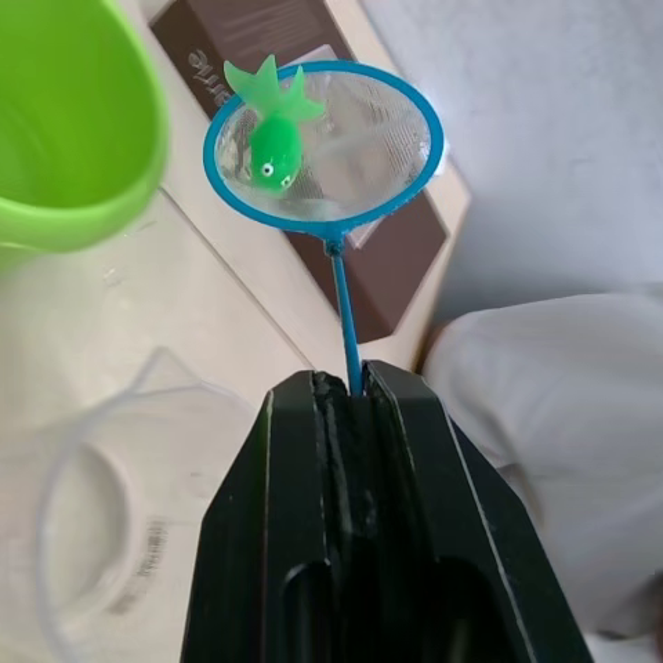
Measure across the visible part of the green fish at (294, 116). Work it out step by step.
True size ~ 2.2 cm
Endpoints: (255, 127), (324, 109)
Apparent size = sqrt((324 - 255)**2 + (127 - 109)**2) = 71 px
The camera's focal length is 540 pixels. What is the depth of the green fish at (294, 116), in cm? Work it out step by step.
Depth = focal length * true size / apparent size = 540 * 2.2 / 71 = 16.7 cm
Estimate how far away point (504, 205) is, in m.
0.653
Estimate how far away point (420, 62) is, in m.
0.572
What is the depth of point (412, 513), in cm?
6.1
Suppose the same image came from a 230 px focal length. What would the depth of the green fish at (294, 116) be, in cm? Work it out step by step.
Depth = focal length * true size / apparent size = 230 * 2.2 / 71 = 7.1 cm
